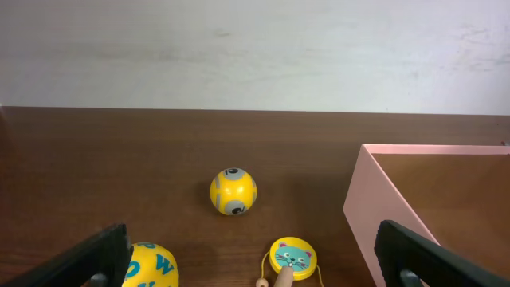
Input: Tell me which way, left or right, the TCP should go for the yellow lettered ball at <233, 190>.
Output: left
Input: In gripper-forward terms, how far away is the yellow lettered ball at <233, 190> from the tips, in inches?
Output: approximately 7.0 in
